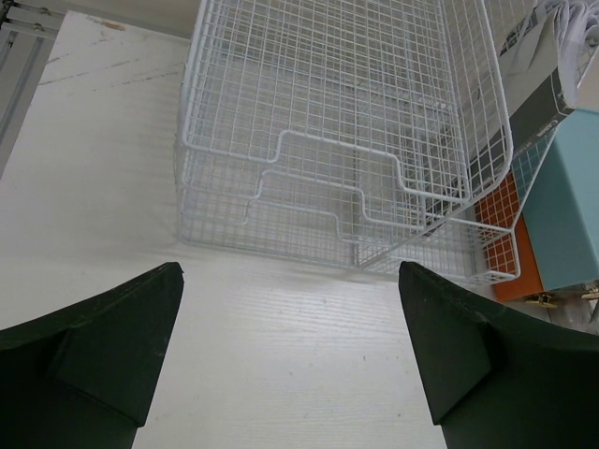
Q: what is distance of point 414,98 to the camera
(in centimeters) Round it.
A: About 60 centimeters.
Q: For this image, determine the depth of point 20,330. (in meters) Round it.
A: About 0.08 meters.
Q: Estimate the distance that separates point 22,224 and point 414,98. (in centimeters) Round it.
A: About 56 centimeters.
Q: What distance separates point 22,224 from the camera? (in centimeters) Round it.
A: About 38 centimeters.
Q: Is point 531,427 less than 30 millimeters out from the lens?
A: No.
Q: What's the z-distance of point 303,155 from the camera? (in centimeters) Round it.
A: About 50 centimeters.
